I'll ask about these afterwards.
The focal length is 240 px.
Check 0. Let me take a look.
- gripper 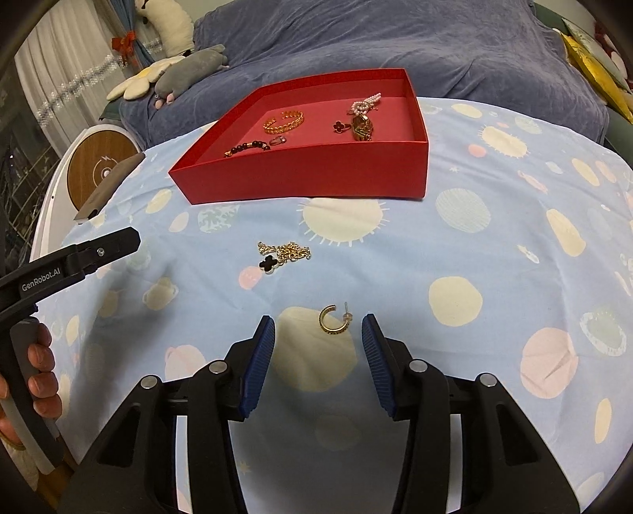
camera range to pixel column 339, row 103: 316 mm.
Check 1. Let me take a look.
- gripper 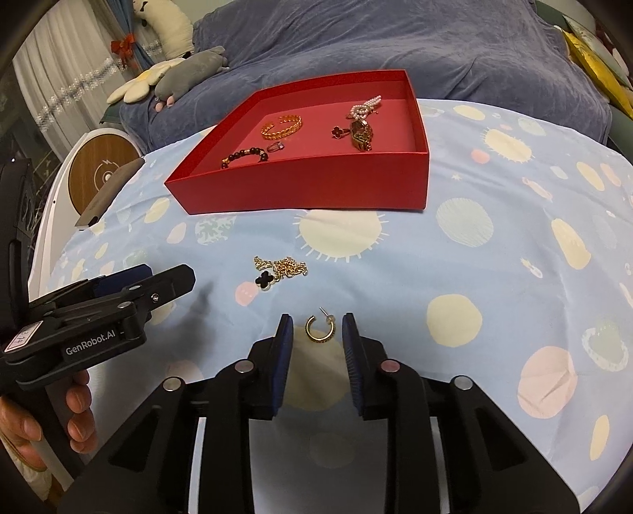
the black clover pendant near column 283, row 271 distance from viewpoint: 170 mm.
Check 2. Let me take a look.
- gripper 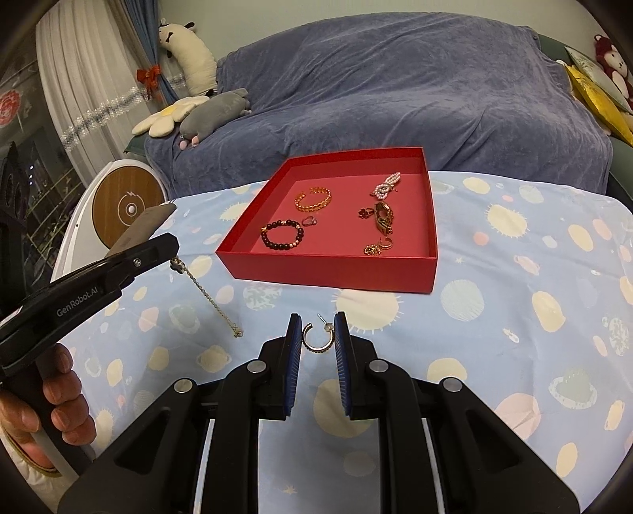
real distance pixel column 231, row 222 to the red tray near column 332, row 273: 246 mm.
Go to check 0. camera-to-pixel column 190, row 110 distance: 794 mm.
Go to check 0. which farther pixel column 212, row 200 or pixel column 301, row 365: Pixel column 212, row 200.
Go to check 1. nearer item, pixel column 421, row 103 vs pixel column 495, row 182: Pixel column 495, row 182.
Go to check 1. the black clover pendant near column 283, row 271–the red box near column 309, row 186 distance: 65 mm.
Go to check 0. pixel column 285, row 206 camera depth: 200 mm.
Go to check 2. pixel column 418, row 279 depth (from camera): 207 mm.
